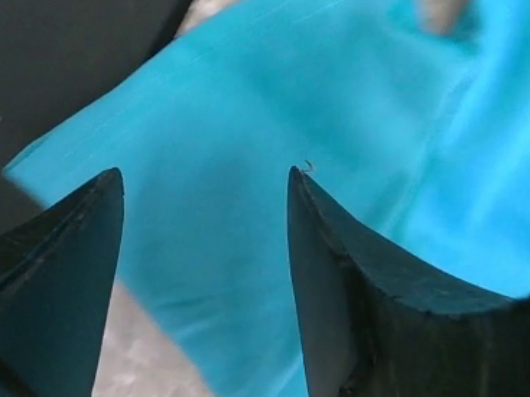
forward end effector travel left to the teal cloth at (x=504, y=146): 28 millimetres
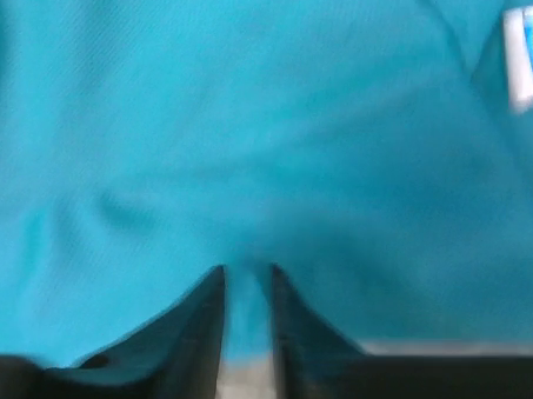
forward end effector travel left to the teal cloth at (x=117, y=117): 33 millimetres
